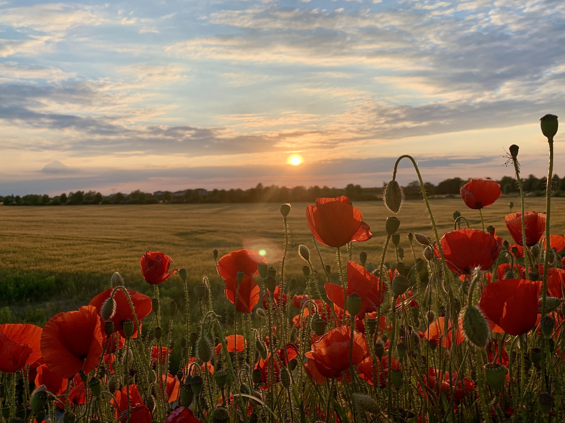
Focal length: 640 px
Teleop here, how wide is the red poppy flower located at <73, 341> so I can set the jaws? Roughly 5.5 centimeters.
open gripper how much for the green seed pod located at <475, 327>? Roughly 1.4 centimeters.
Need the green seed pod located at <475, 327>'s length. Roughly 2.5 centimeters.
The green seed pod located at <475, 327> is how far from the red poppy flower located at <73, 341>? Roughly 27.6 centimeters.
